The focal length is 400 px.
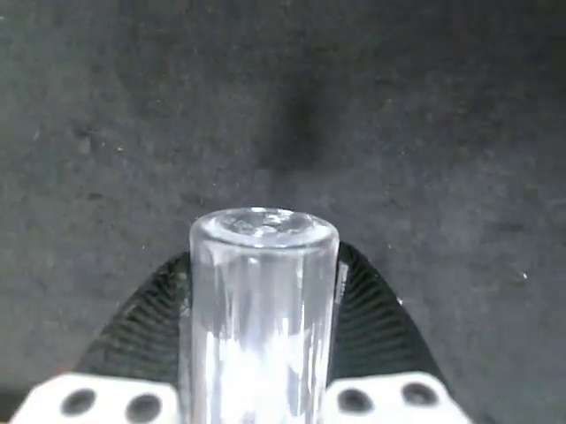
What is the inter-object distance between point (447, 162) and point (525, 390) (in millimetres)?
116

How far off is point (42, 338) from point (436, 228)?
20.4 cm

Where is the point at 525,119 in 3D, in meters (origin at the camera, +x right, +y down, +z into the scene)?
(0.077, -0.027, 0.125)

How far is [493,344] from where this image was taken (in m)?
0.166

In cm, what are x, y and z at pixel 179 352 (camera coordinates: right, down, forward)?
(-2.3, 3.4, 9.3)

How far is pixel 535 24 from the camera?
11.3 cm

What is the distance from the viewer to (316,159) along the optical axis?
0.464 ft

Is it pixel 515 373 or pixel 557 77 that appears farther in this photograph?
pixel 515 373

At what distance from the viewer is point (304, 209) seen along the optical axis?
0.498ft

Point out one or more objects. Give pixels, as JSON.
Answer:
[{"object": "clear bottle", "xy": [263, 308]}]

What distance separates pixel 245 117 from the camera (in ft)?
0.456

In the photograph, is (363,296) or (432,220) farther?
(432,220)

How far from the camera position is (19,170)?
0.542ft

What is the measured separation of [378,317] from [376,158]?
0.059 metres

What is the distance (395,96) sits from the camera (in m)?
0.128

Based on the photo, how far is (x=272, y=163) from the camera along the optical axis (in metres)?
0.145

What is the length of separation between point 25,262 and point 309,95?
0.507ft

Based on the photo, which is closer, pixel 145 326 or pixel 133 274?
pixel 145 326
